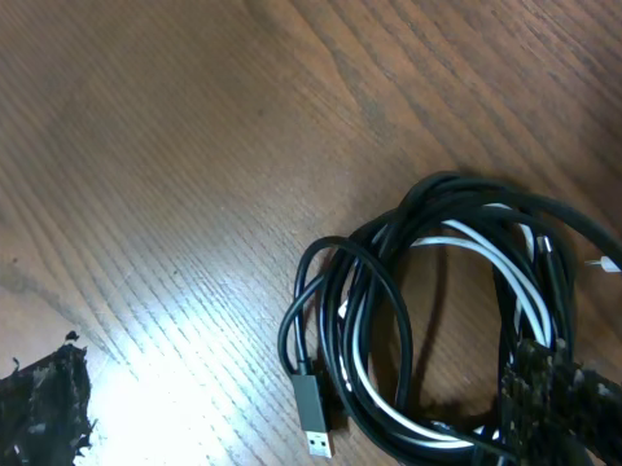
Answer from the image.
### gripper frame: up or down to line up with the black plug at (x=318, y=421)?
down

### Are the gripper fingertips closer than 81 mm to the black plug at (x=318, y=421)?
no

